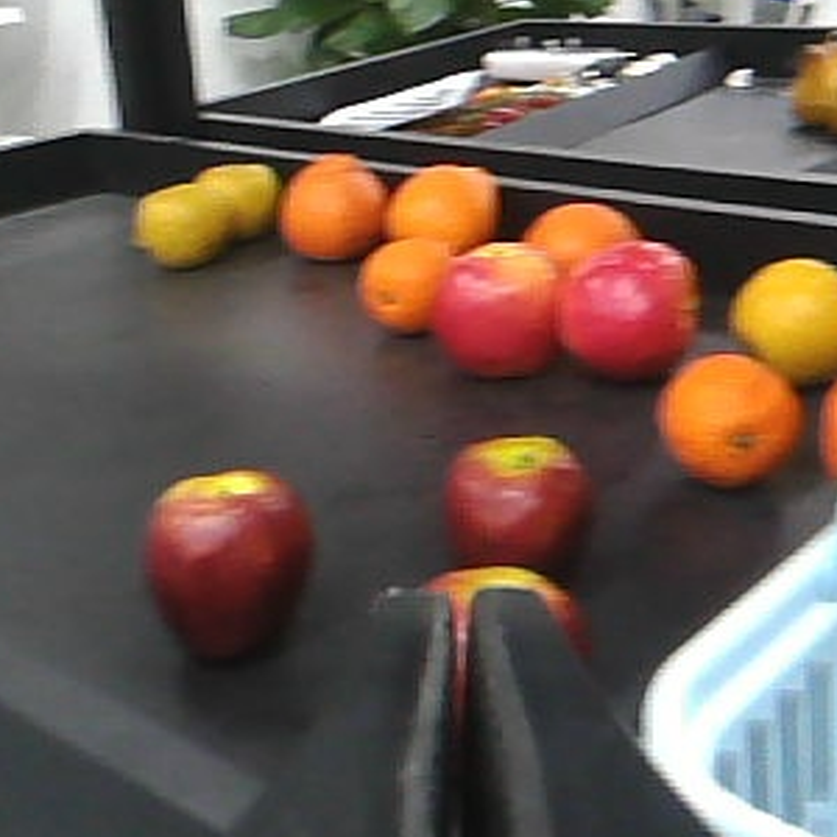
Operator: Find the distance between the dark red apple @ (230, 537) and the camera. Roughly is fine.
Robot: 61 cm
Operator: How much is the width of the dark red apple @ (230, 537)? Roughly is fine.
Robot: 7 cm
